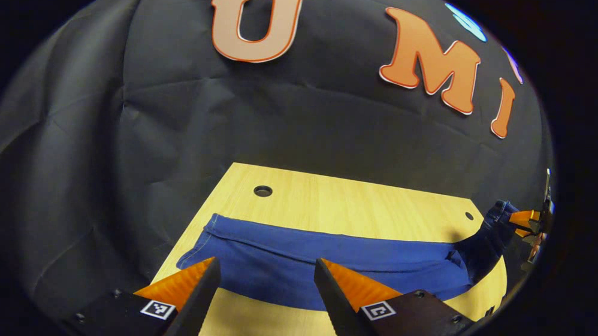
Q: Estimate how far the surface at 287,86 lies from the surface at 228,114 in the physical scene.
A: 8.3 inches
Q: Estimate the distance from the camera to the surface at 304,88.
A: 18.0 inches
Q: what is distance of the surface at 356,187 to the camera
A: 24.4 inches
